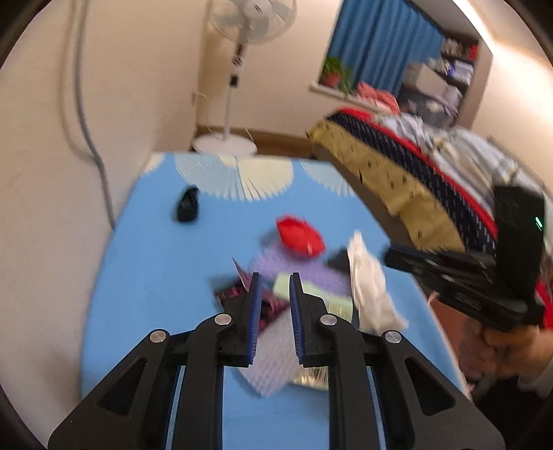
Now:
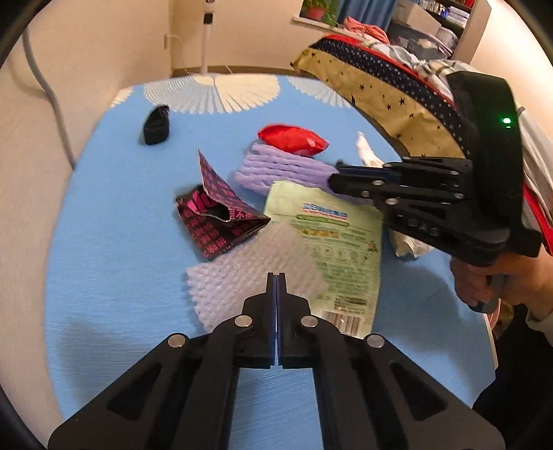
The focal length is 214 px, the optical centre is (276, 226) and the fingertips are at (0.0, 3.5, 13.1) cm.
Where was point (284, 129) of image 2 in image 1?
[295, 224]
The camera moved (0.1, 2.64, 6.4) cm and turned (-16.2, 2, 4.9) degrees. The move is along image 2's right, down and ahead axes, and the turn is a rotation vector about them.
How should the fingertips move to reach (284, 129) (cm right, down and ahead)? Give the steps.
Match in image 1: (295, 224)
Lens distortion: too large to triangulate
Estimated depth ~ 22.9 cm
Right of the camera ~ 0.9 cm
Down from the camera ~ -11.2 cm
From the fingertips = (right, down, depth) - fingertips = (0.9, -11.2, 22.9) - (0.0, 3.5, 13.1) = (0.9, -14.7, 9.8) cm
Between the fingers? no
